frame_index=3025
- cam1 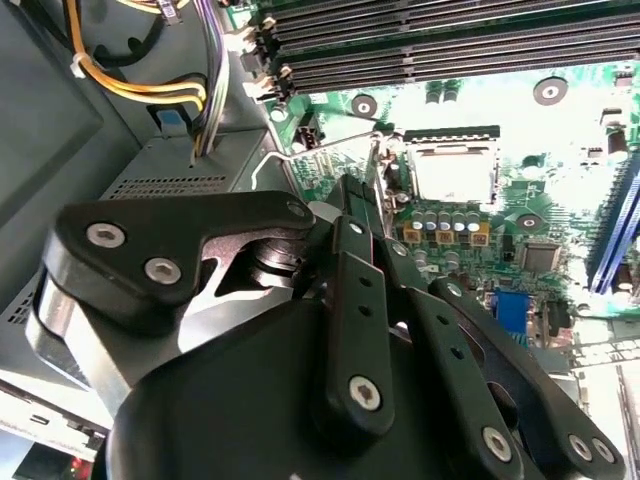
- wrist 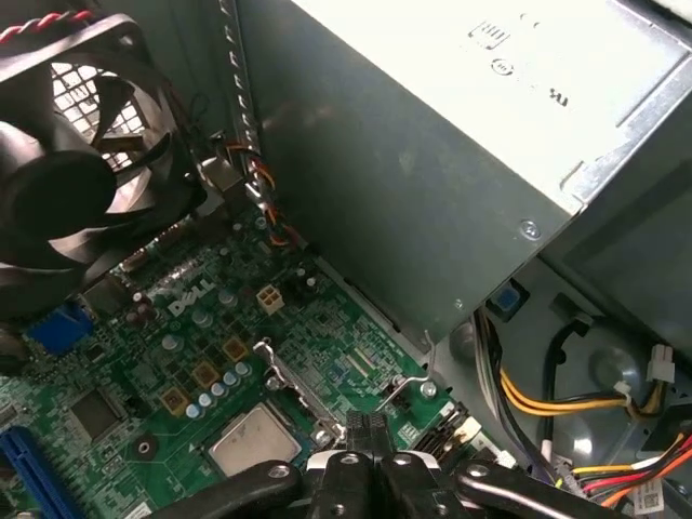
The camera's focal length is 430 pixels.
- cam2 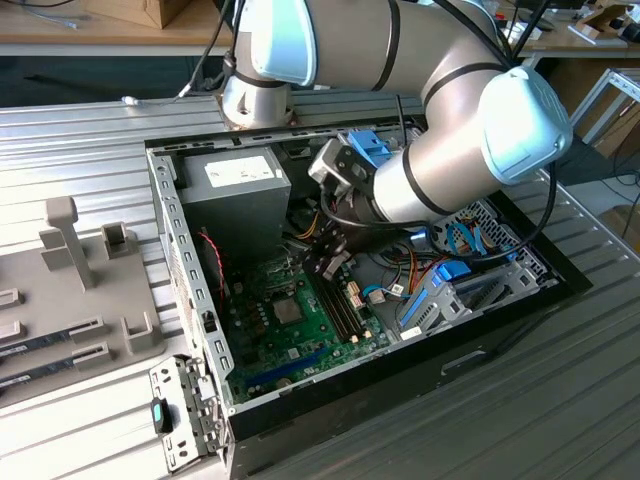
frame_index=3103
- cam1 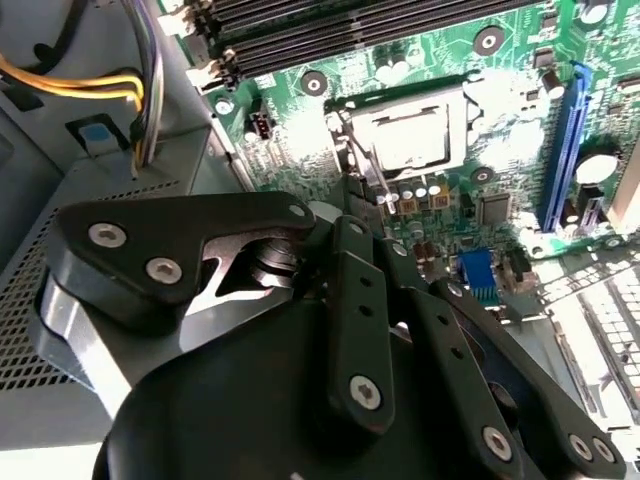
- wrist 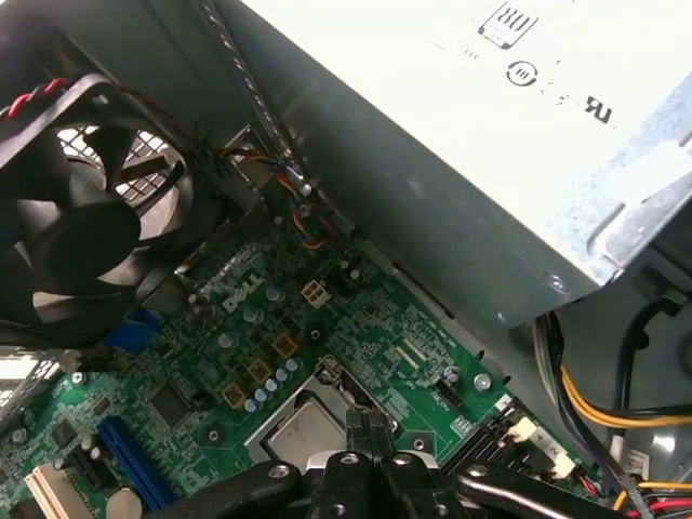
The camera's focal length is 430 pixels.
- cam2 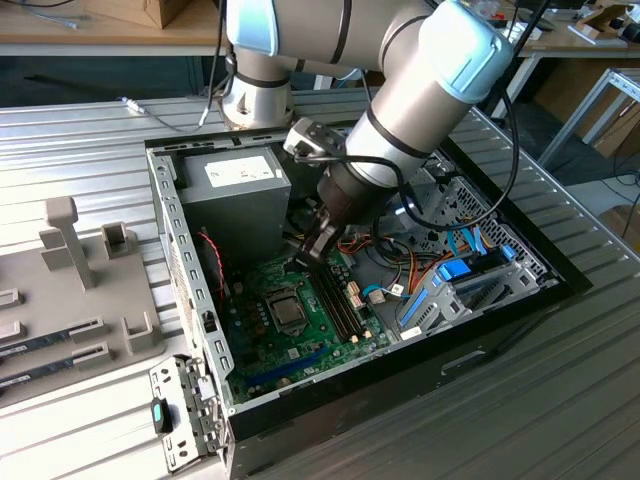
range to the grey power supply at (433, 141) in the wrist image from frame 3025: 12.0 centimeters
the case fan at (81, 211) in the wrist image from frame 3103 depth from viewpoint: 13.9 centimeters
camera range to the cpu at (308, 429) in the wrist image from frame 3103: 21.2 centimeters
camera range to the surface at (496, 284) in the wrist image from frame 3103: 12.7 centimeters
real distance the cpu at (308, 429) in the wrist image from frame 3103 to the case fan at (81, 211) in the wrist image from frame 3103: 14.1 centimeters
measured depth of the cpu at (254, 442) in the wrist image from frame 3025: 20.0 centimeters
